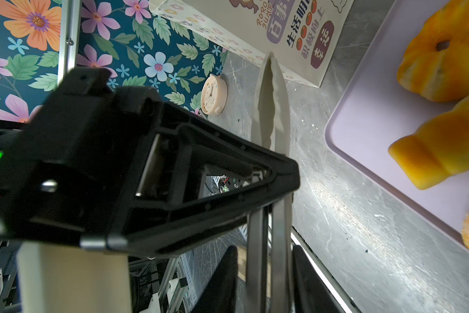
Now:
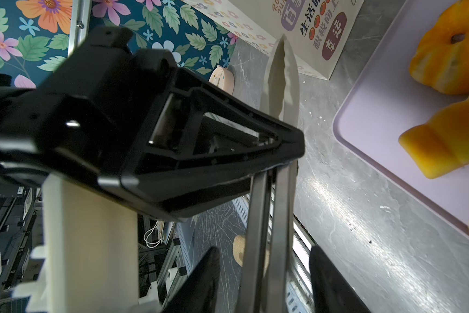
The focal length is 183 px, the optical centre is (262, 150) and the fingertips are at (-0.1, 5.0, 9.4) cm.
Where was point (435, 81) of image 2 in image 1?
[423, 89]
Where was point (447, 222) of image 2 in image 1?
[441, 231]
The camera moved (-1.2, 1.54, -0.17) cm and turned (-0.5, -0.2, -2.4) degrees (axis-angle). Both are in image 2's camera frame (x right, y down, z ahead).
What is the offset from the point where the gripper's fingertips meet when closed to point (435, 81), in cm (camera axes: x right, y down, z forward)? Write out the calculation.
Match in image 1: (423, 89)
Lens distortion: small
With the camera's turn undone = (423, 89) rotated by (0.5, 0.2, 2.4) degrees = (427, 94)
Parallax in y = 94 - 81 = 13 px
Pixels from centre = 94 - 150 = -56 px
Depth = (focal length * move down - pixels from centre * move ahead) / parallax = (183 * 1.54 - (-56) * (-0.17)) / 13 = (281.82 - 9.52) / 13 = 272.3 / 13 = 20.9 cm
Right of the camera: about 19.8 cm
Down from the camera: about -7.4 cm
From the fingertips = (right, down, depth) - fingertips = (19.8, -7.4, 20.9) - (-0.1, 5.0, 9.4) = (19.9, -12.4, 11.5) cm
Between the fingers? no
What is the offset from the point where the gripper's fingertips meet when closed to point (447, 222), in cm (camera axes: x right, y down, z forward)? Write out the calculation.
Match in image 1: (441, 231)
Lens distortion: small
With the camera's turn undone = (441, 231) rotated by (0.5, 0.2, 2.4) degrees = (438, 237)
Parallax in y = 237 - 222 = 15 px
Pixels from centre = 237 - 150 = 87 px
Depth = (focal length * move down - pixels from centre * move ahead) / parallax = (183 * 1.54 - 87 * (-0.17)) / 15 = (281.82 - (-14.79)) / 15 = 296.61 / 15 = 19.8 cm
Right of the camera: about 20.0 cm
Down from the camera: about 7.3 cm
From the fingertips = (right, down, depth) - fingertips = (20.0, 7.3, 19.8) - (-0.1, 5.0, 9.4) = (20.1, 2.3, 10.4) cm
Between the fingers? no
